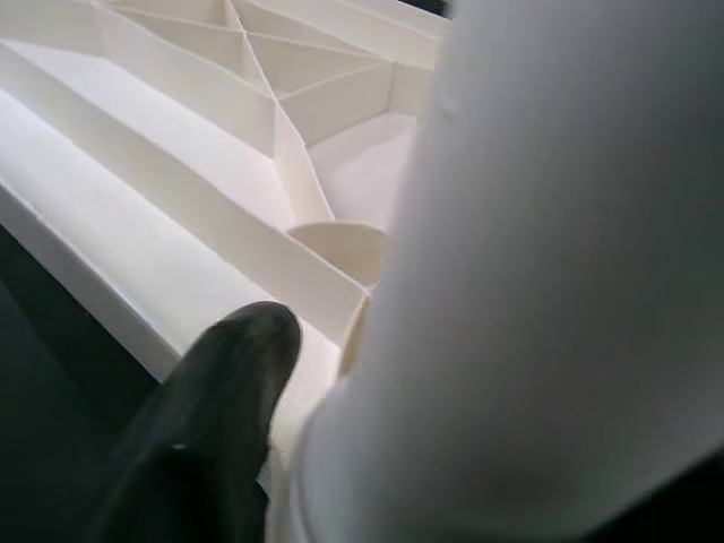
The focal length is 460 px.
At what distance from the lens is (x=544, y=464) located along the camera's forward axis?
0.064 m

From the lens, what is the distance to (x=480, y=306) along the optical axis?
0.068 m

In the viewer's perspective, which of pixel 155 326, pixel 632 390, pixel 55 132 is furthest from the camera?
pixel 55 132

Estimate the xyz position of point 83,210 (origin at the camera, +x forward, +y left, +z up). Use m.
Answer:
(0.146, 0.089, 0.017)

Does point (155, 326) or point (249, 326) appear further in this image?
point (155, 326)

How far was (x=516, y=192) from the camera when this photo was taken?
0.065 metres

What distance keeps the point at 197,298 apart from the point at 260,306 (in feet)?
0.170

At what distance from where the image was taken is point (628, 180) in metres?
0.057

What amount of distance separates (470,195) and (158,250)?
10.5 centimetres

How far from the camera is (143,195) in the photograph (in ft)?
0.515

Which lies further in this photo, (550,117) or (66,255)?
(66,255)

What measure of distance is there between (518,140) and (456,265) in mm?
20

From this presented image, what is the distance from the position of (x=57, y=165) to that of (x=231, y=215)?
74 mm

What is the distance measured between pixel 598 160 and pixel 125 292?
4.60 inches

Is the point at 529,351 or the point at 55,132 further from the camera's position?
the point at 55,132

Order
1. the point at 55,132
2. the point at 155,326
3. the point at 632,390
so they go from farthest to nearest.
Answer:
1. the point at 55,132
2. the point at 155,326
3. the point at 632,390

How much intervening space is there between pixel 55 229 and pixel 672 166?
0.500ft

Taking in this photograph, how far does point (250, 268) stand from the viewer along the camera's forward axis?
13.7cm

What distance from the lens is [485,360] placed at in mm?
67

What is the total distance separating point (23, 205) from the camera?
14.2cm

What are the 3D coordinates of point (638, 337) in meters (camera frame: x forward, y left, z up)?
(0.059, -0.036, -0.009)

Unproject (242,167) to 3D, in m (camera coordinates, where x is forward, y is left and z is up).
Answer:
(0.185, 0.048, 0.039)

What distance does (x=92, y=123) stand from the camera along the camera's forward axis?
0.166m
